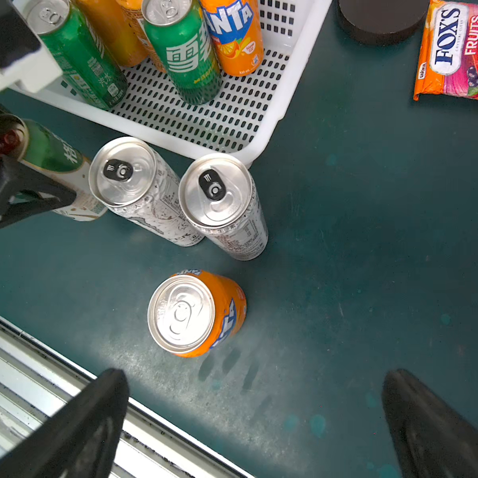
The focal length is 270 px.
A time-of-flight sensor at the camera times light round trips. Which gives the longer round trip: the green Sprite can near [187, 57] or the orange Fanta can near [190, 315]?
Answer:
the green Sprite can
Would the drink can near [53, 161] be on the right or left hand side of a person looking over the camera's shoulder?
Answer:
left
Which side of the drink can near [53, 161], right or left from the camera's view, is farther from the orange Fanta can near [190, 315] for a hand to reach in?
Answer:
left
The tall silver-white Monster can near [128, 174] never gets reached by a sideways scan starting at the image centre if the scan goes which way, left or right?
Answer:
right
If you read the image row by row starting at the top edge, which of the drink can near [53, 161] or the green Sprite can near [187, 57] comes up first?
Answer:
the green Sprite can
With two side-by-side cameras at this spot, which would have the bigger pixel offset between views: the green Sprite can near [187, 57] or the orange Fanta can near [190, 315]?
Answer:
the orange Fanta can
